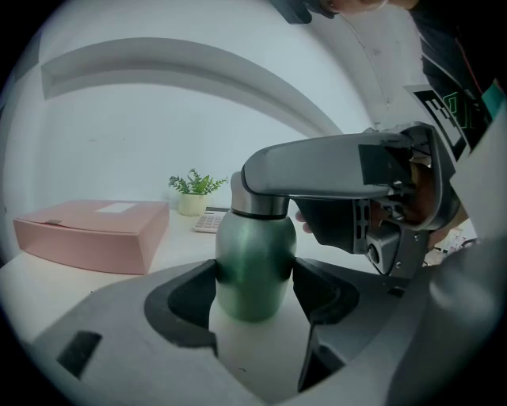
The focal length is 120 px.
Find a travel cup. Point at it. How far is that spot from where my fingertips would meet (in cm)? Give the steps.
Where the fingertips would meet: pixel (262, 257), depth ~ 11.0 cm
Travel cup: pixel (252, 247), depth ~ 6.9 cm
Forward = object depth - fingertip depth = 6.9 - 11.0 = -4.1 cm
Right of the fingertips ~ -0.9 cm
Down from the fingertips ~ -2.6 cm
Total distance = sqrt(forward**2 + right**2 + down**2) = sqrt((-4.1)**2 + (-0.9)**2 + (-2.6)**2) = 4.9 cm
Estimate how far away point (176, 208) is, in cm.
45.2
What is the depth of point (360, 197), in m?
0.039
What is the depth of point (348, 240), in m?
0.098
